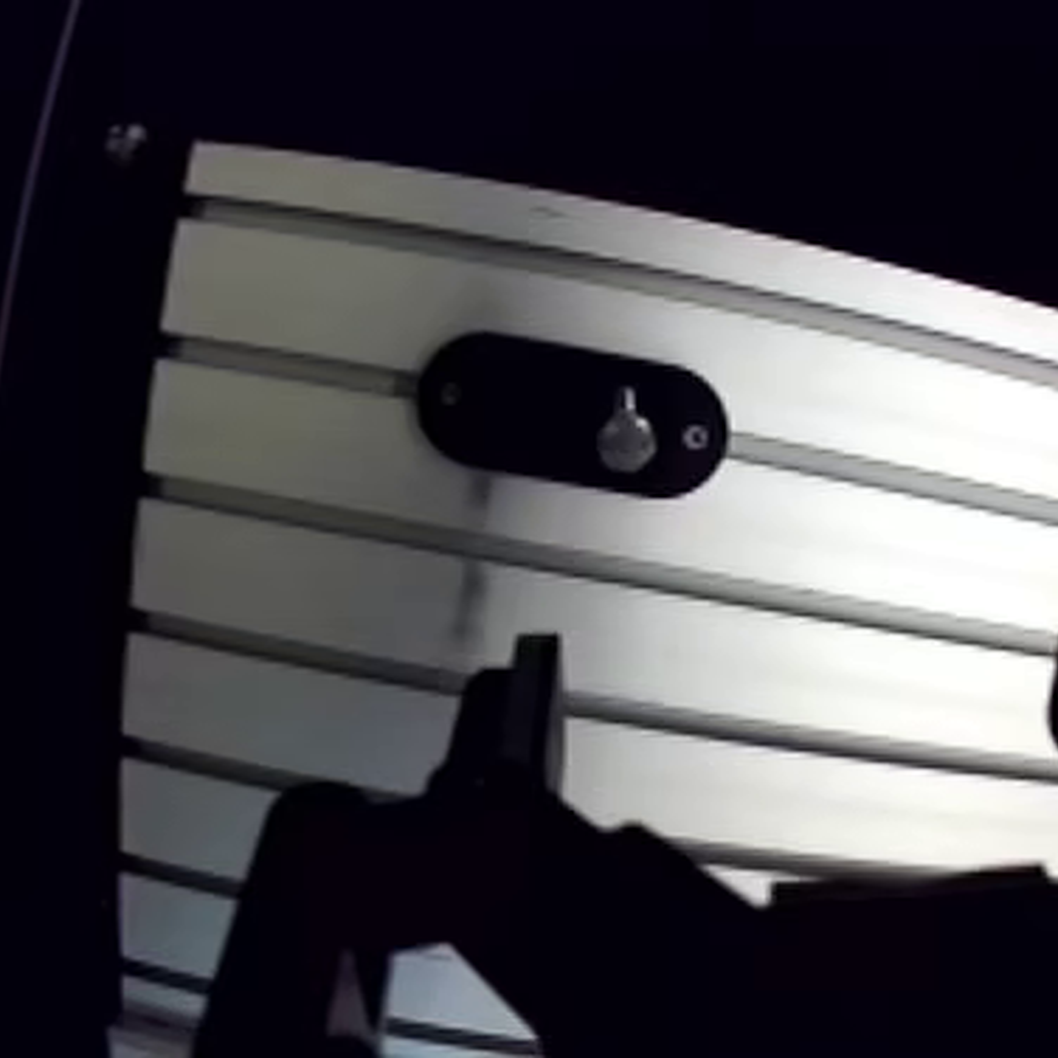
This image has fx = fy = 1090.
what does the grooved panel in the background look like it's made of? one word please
metal
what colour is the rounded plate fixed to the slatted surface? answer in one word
black
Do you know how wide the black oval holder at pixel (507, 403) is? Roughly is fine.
4cm
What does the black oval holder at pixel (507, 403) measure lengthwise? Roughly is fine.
10cm
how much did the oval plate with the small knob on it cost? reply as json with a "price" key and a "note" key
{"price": null, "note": "can't tell the price from a photo"}
